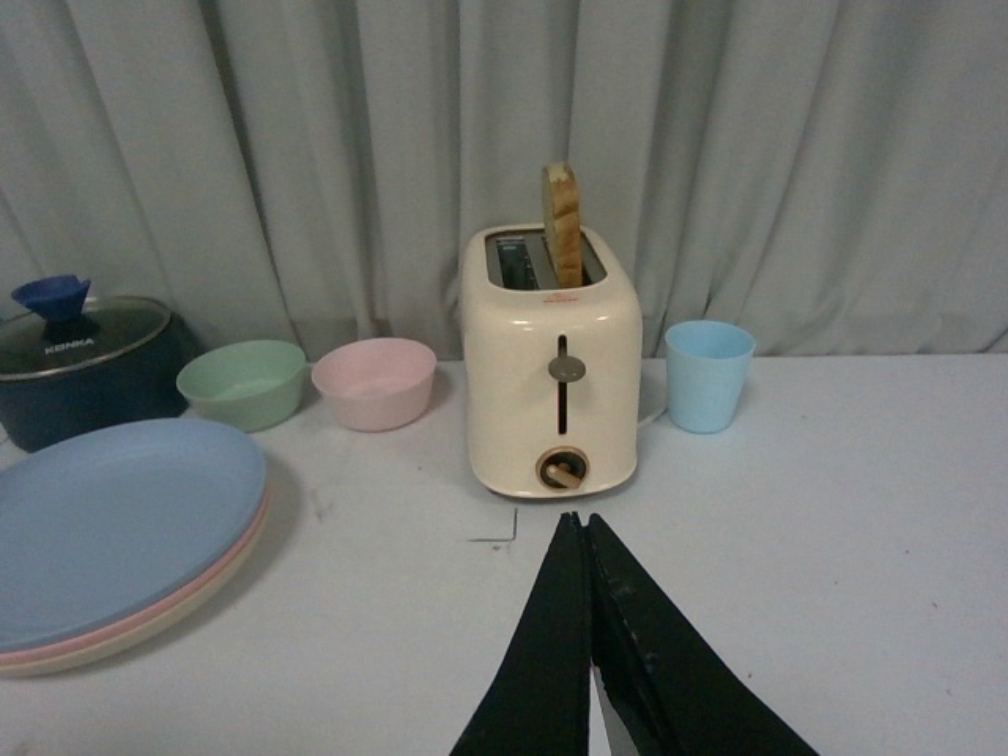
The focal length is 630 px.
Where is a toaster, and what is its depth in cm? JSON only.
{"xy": [552, 350], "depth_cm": 41.5}
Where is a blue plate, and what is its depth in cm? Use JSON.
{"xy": [120, 512], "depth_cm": 47.7}
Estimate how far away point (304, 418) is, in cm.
60.2
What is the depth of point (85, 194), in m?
0.573
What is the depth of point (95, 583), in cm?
42.0
